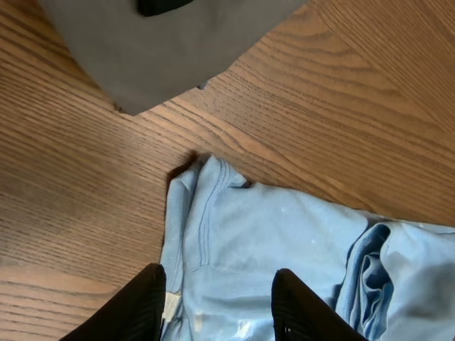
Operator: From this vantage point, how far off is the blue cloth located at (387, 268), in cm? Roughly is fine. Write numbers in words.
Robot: thirty-five centimetres
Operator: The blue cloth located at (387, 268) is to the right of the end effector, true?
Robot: yes
